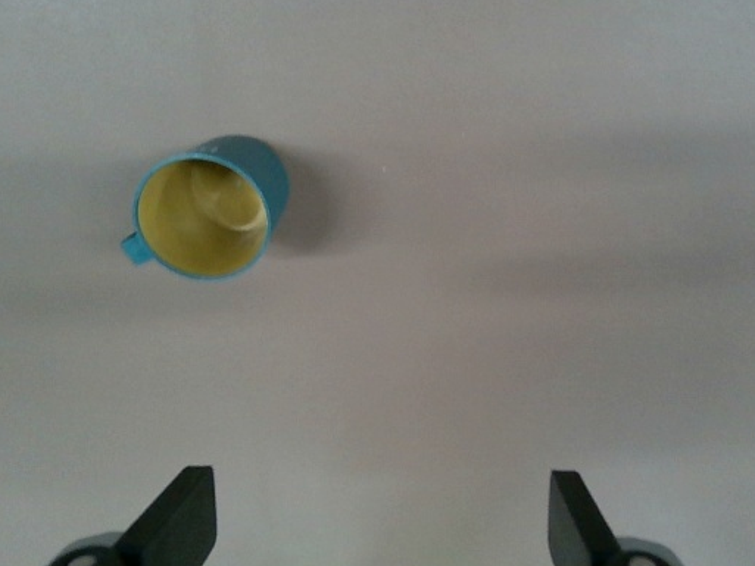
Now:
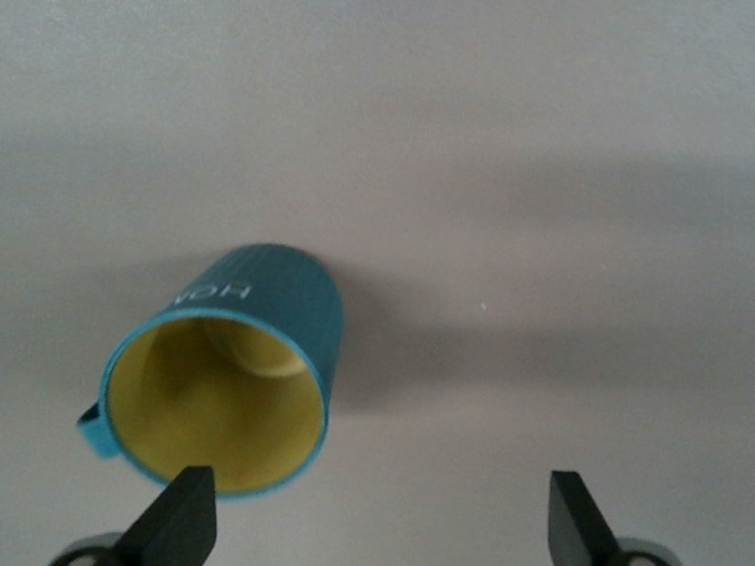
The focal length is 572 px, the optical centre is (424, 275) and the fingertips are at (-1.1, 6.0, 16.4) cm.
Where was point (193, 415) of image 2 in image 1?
[192, 238]
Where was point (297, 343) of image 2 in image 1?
[259, 188]
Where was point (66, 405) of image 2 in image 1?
[99, 251]
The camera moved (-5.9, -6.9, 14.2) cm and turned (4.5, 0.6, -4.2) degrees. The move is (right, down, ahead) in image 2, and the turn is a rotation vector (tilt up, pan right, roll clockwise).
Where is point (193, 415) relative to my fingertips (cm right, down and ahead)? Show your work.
Same point in image 1: (192, 238)
Lens distortion: small
Without the rotation = (192, 238) rotated by (-4.5, -0.6, 4.2) degrees = (187, 266)
Disparity in y = 266 - 415 = -149 px
Pixels from centre = 266 - 275 = -9 px
Depth = (focal length * move down - pixels from centre * move ahead) / disparity = (572 * (-6.9) - (-9) * 14.2) / (-149) = (-3946.8 - (-127.8)) / (-149) = -3819 / (-149) = 25.6 cm
Right of the camera = (x - centre x) * depth / focal length = (193 - 424) * 25.6 / 572 = -10.3 cm
Down from the camera = (y - centre y) * depth / focal length = (415 - 275) * 25.6 / 572 = 6.3 cm
From the fingertips = (right, down, depth) - fingertips = (-10.3, 6.3, 25.6) - (-1.1, 6.0, 16.4) = (-9.2, 0.3, 9.2) cm
Between the fingers? no
